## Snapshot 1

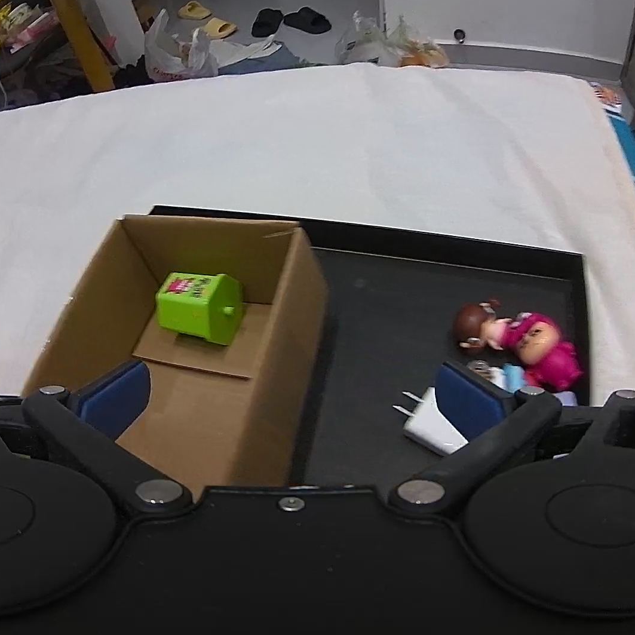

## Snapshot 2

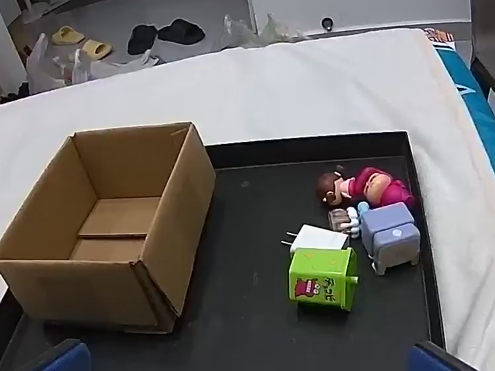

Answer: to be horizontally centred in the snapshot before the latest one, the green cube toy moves right.
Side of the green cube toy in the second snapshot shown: right.
